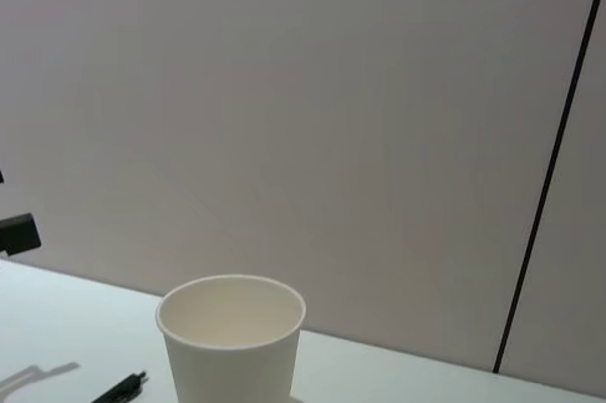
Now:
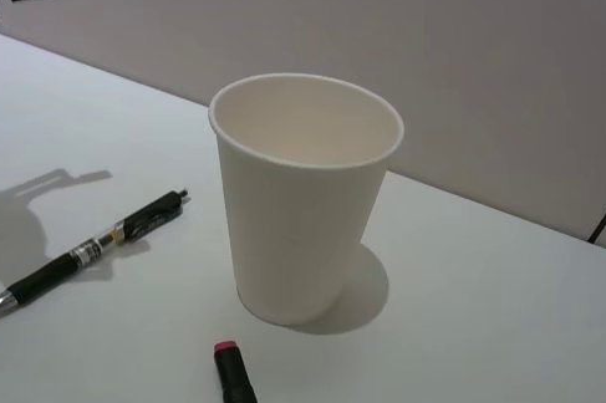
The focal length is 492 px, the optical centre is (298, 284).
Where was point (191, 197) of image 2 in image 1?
[149, 377]
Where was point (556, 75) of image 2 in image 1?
[427, 249]
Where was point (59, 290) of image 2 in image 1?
out of view
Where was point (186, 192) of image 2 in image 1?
[144, 373]
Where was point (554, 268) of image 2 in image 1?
[465, 398]
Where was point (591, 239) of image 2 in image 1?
[495, 369]
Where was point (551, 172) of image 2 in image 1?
[446, 319]
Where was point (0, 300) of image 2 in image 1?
out of view
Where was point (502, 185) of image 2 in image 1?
[411, 334]
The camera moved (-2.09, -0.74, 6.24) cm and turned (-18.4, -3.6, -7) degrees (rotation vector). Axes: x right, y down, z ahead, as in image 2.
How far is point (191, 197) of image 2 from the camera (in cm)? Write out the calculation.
Same point in image 1: (149, 377)
Lens distortion: small
With the camera's turn undone = (149, 377) rotated by (18.4, 3.6, 7) degrees = (182, 201)
Parallax in x = 182 - 191 = -9 px, too small to triangulate
Estimated depth: about 35.5 cm
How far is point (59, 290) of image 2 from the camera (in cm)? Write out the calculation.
Same point in image 1: out of view, so can't triangulate
Estimated depth: about 28.2 cm
